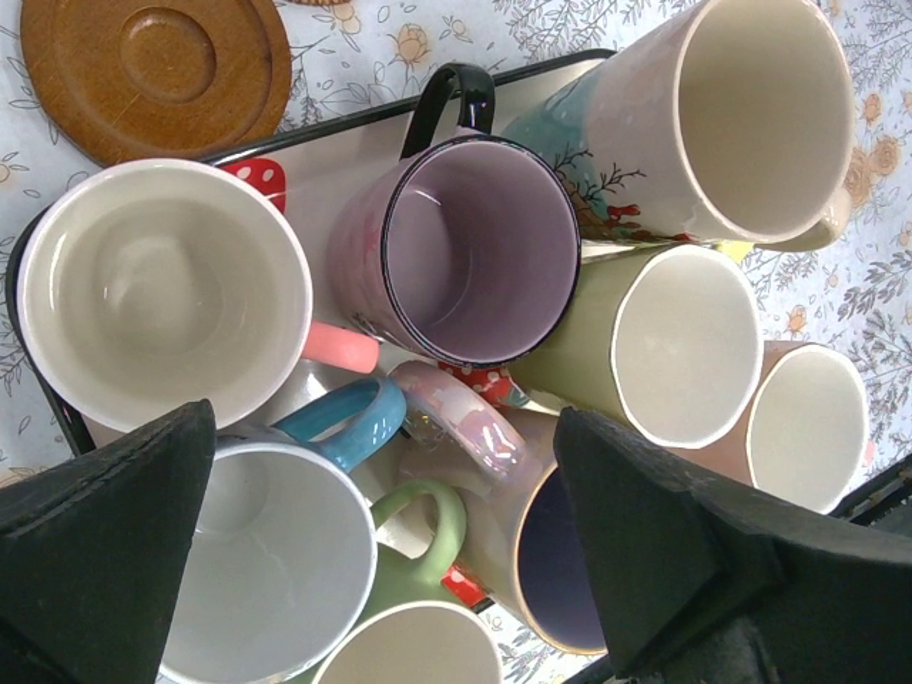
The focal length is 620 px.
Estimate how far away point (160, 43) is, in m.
0.265
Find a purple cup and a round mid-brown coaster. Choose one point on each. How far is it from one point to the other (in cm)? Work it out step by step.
Purple cup: pixel (453, 238), depth ≈ 31.7 cm
Round mid-brown coaster: pixel (160, 74), depth ≈ 26.6 cm
Difference across the image ≈ 14.7 cm
Depth difference = 31.7 - 26.6 = 5.1 cm
Total distance = √(difference across the image² + depth difference²) = √(14.7² + 5.1²) = 15.6 cm
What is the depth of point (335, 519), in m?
0.218
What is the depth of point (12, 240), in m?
0.255
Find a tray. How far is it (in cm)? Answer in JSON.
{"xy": [319, 163], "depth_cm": 29.5}
